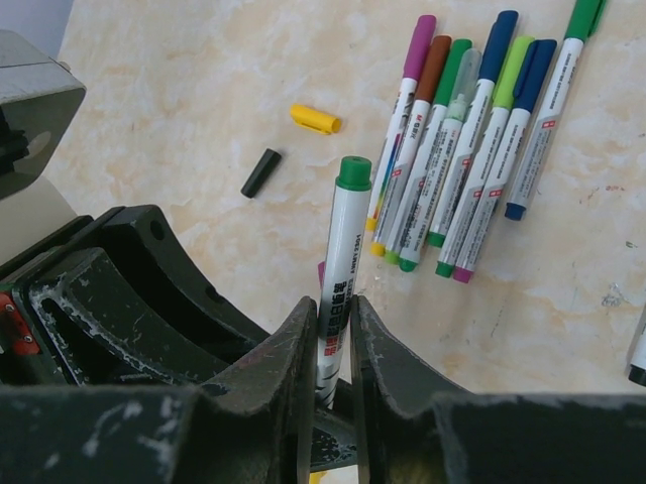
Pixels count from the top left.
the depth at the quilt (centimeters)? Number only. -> not in frame
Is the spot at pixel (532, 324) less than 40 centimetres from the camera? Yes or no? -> yes
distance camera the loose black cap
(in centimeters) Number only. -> 33.2
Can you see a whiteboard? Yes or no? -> no
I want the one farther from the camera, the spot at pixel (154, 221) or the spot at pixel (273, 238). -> spot at pixel (273, 238)
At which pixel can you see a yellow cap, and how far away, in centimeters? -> (315, 119), 30.9 centimetres
